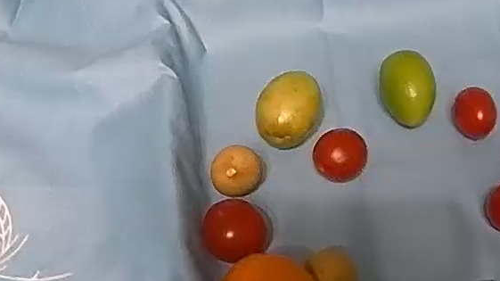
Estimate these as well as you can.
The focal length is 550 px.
Question: If you faced the camera, which of your ears, right or left, would be farther from the small yellow-brown fruit at (x=331, y=276)?
Answer: right

Question: The green fruit at (x=406, y=88) would fall on which page of a book spread, left or right, if the image is printed as-is?
Answer: right

Question: From the camera's view, a person staring at the red tomato at (x=235, y=229) hears 'look at the green fruit at (x=406, y=88)'. Which way do they turn, left or right?
Answer: right

Question: If a strip of tape covers one side edge of the picture far enough to hide the small yellow-brown fruit at (x=331, y=276) but not the red tomato at (x=235, y=229), which edge is it on: right or left?
Answer: right

